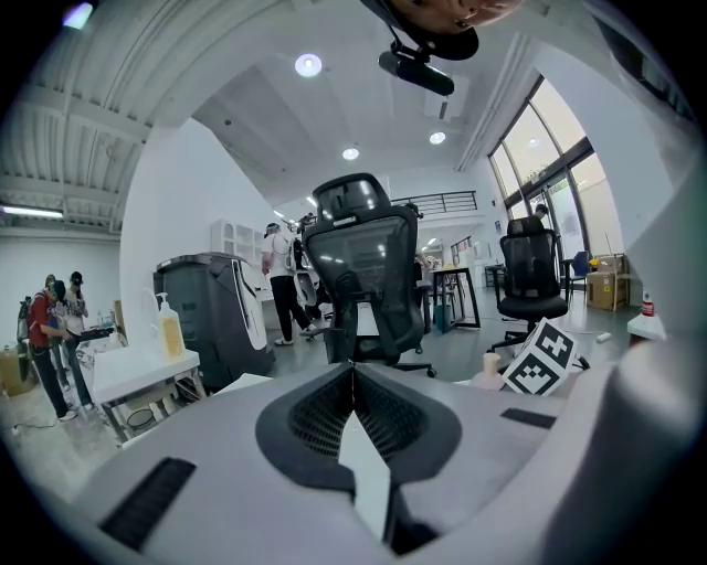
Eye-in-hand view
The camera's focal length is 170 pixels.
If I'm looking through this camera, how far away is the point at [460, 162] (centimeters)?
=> 482.5
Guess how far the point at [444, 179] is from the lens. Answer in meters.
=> 5.456
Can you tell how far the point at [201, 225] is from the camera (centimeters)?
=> 186.7
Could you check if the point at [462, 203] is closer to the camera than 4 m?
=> No.
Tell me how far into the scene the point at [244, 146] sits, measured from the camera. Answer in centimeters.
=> 418.2
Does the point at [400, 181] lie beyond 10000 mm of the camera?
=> No.
